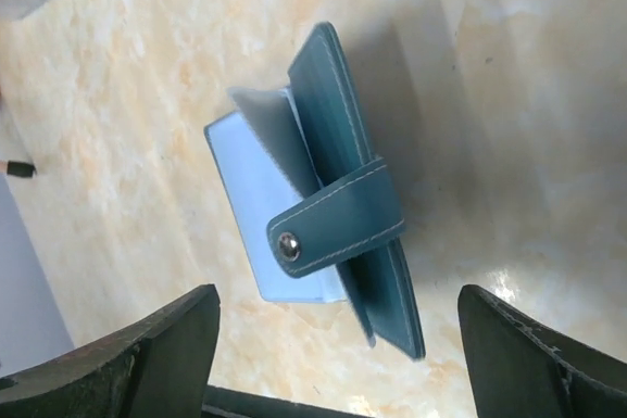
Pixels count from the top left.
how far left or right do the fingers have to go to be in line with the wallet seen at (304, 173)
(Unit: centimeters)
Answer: left: 1 cm
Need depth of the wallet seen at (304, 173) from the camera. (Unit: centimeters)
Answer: 16 cm
